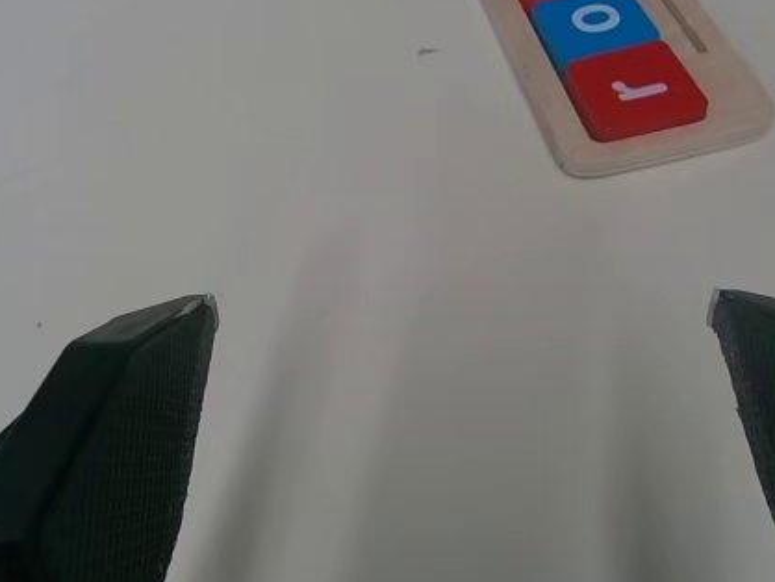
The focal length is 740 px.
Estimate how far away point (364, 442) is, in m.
0.155
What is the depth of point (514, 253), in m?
0.179
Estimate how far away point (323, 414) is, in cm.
16.0
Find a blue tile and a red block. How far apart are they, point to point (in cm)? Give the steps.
Blue tile: at (603, 19), depth ≈ 21.7 cm
Red block: at (629, 93), depth ≈ 19.7 cm
Difference in the image plane ≈ 2.7 cm
Depth difference = 21.7 − 19.7 = 2.0 cm
Straight-line distance = √(difference in the image plane² + depth difference²) = √(2.7² + 2.0²) = 3.4 cm
